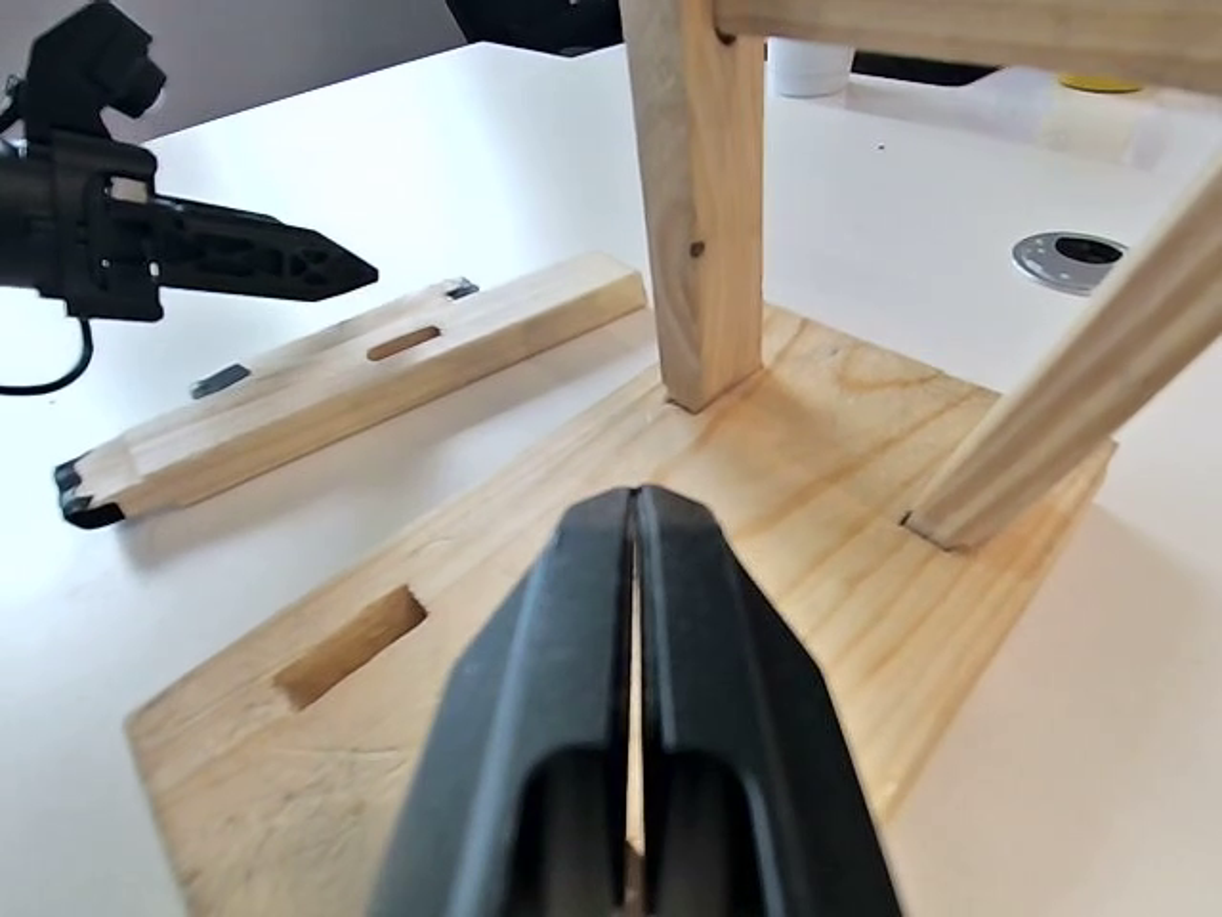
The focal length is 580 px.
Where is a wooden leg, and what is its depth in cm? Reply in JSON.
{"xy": [697, 77], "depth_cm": 13.8}
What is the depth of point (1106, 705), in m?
0.14
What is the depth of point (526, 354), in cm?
25.6
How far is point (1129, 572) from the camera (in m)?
0.16
